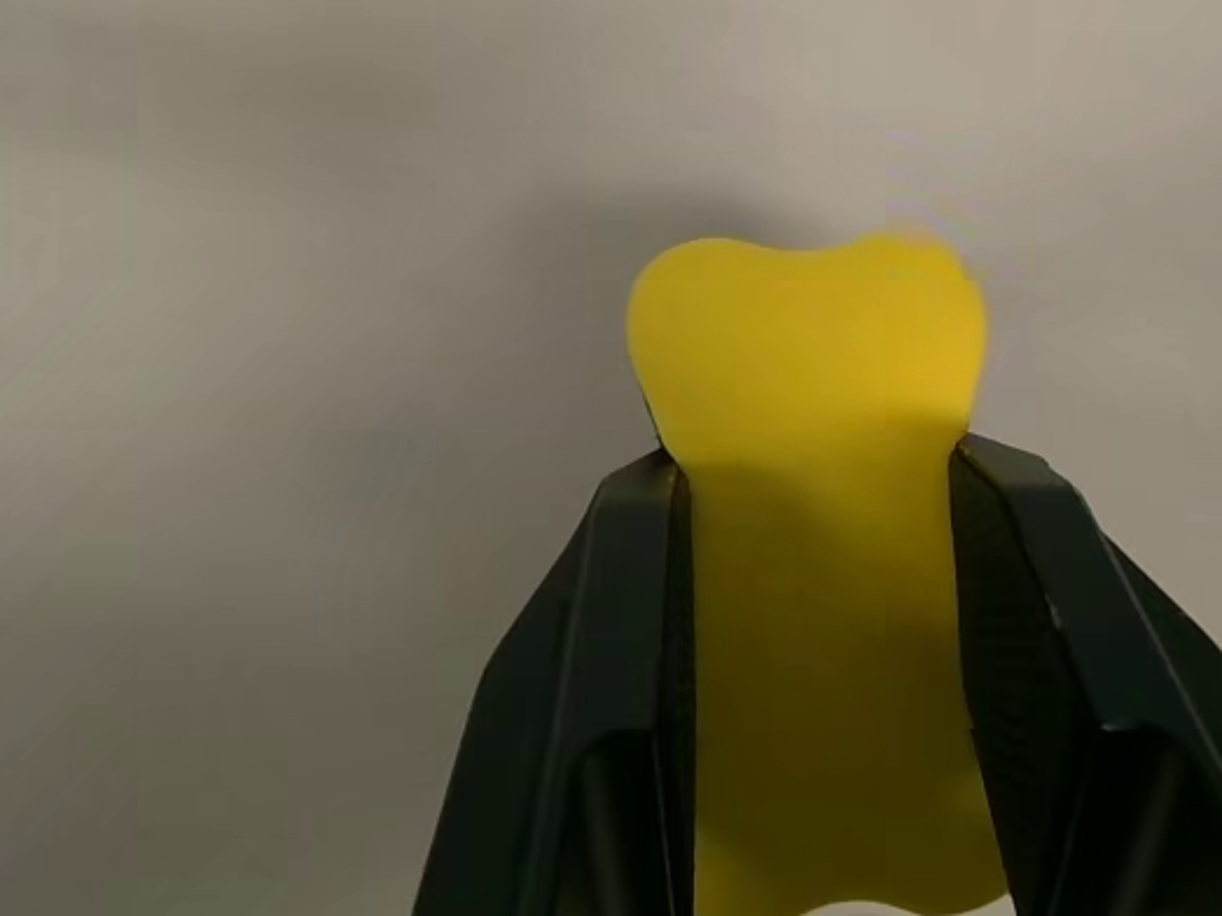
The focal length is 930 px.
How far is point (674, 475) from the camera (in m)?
0.085
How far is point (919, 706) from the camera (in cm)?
8.6
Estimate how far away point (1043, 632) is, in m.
0.067
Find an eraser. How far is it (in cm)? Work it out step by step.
Pixel: (811, 536)
Edge pixels: (803, 251), (827, 903)
Size in the image = sqrt((827 - 803)^2 + (903 - 251)^2) = 652 px
Actual size: about 6.3 cm
Distance from the camera = focal length * actual size / size in the image = 930 * 6.3 / 652 = 9.0 cm
